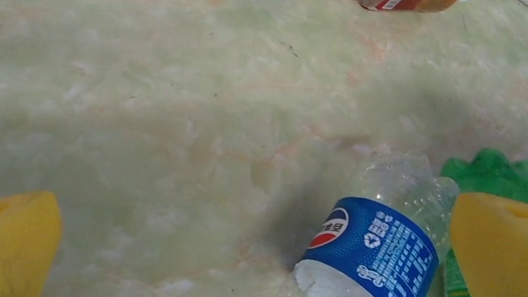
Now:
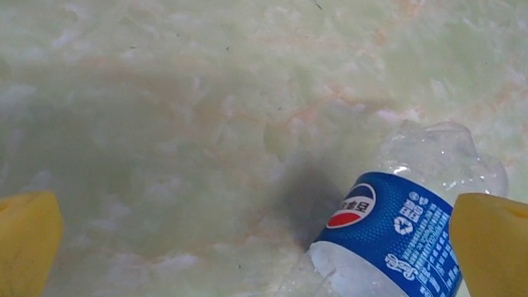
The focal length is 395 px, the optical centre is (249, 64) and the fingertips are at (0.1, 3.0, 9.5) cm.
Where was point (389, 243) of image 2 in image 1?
[360, 256]
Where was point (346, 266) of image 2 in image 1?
[323, 278]
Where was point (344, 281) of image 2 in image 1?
[321, 290]
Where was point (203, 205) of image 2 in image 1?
[198, 234]
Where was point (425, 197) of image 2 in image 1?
[390, 215]
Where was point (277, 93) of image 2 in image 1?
[260, 133]
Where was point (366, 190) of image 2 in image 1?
[340, 213]
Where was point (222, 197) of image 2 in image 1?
[215, 227]
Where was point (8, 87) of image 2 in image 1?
[27, 135]
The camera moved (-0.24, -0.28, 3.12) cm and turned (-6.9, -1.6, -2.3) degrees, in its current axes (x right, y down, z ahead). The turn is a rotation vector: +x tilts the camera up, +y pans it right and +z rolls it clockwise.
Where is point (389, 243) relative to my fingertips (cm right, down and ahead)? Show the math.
Same point in image 1: (360, 256)
Lens distortion: small
With the camera's turn undone = (360, 256) rotated by (6.9, 1.6, 2.3) degrees = (360, 206)
Disparity in y = 206 − 243 = -37 px
Pixels from centre = 206 − 64 = 142 px
Depth = (focal length × move down − pixels from centre × move ahead) / disparity = (395 × (-0.28) − 142 × 3.12) / (-37) = (-110.6 − 443.04) / (-37) = -553.64 / (-37) = 15.0 cm
Right of the camera = (x − centre x) × depth / focal length = (389 − 249) × 15.0 / 395 = 5.3 cm
Down from the camera = (y − centre y) × depth / focal length = (243 − 64) × 15.0 / 395 = 6.8 cm
From the fingertips = (right, down, depth) − fingertips = (5.3, 6.8, 15.0) − (0.1, 3.0, 9.5) = (5.2, 3.8, 5.5) cm
Between the fingers? no
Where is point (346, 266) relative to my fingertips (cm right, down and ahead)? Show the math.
Same point in image 1: (323, 278)
Lens distortion: small
With the camera's turn undone = (323, 278) rotated by (6.9, 1.6, 2.3) degrees = (323, 224)
Disparity in y = 224 − 266 = -42 px
Pixels from centre = 224 − 64 = 160 px
Depth = (focal length × move down − pixels from centre × move ahead) / disparity = (395 × (-0.28) − 160 × 3.12) / (-42) = (-110.6 − 499.2) / (-42) = -609.8 / (-42) = 14.5 cm
Right of the camera = (x − centre x) × depth / focal length = (346 − 249) × 14.5 / 395 = 3.6 cm
Down from the camera = (y − centre y) × depth / focal length = (266 − 64) × 14.5 / 395 = 7.4 cm
From the fingertips = (right, down, depth) − fingertips = (3.6, 7.4, 14.5) − (0.1, 3.0, 9.5) = (3.5, 4.4, 5.0) cm
Between the fingers? no
